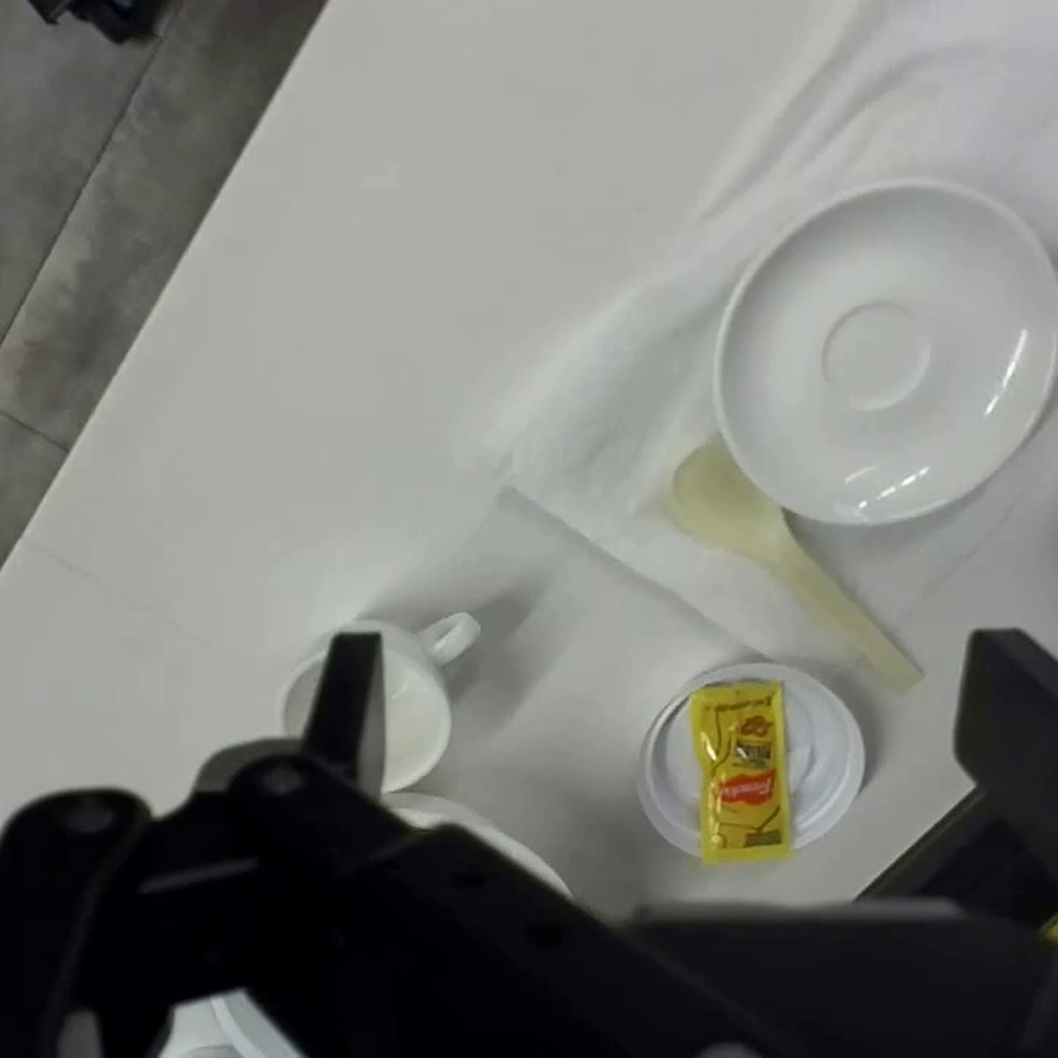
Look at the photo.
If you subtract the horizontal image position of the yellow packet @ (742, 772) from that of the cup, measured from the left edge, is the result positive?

no

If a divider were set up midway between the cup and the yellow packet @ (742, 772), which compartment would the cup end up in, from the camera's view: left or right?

left

